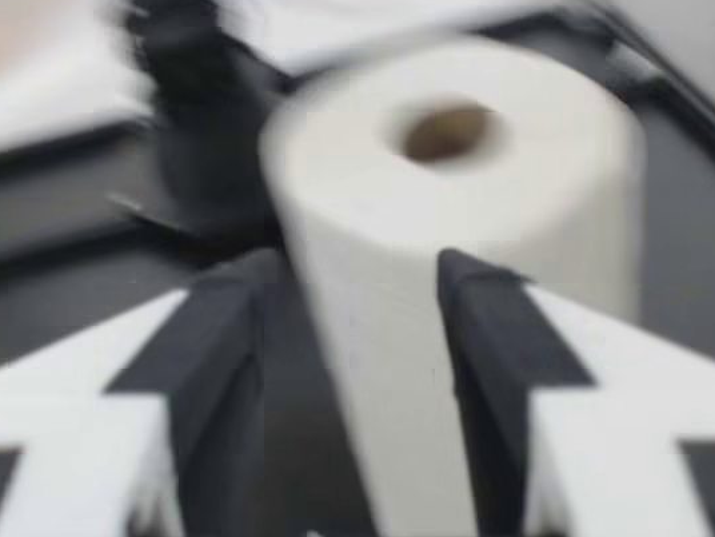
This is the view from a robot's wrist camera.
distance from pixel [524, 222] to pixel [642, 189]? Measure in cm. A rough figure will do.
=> 48
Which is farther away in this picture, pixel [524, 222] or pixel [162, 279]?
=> pixel [162, 279]
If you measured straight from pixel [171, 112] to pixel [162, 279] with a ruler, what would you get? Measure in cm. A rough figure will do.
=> 14
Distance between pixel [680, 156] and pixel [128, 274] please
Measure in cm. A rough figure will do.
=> 50
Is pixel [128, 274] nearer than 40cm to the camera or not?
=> no
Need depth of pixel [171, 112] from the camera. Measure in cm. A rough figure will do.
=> 71
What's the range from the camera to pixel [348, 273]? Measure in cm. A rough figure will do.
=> 32
